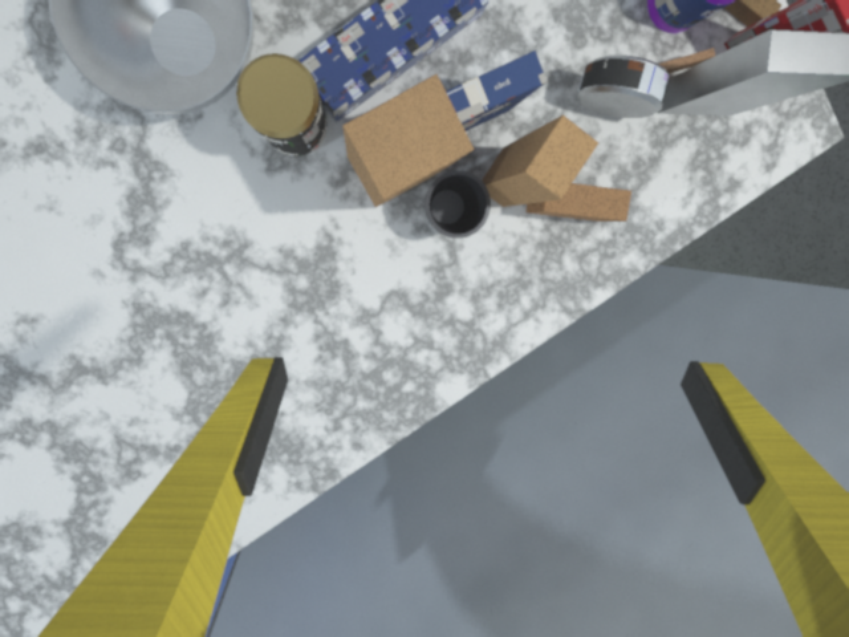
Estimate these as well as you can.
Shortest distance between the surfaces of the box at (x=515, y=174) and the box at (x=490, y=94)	3.2 centimeters
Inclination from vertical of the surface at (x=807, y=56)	90°
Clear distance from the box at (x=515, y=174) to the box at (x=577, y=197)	1.1 centimeters
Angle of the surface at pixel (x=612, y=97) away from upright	1°
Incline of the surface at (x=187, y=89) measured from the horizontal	41°
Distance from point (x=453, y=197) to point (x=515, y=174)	14.6 centimeters
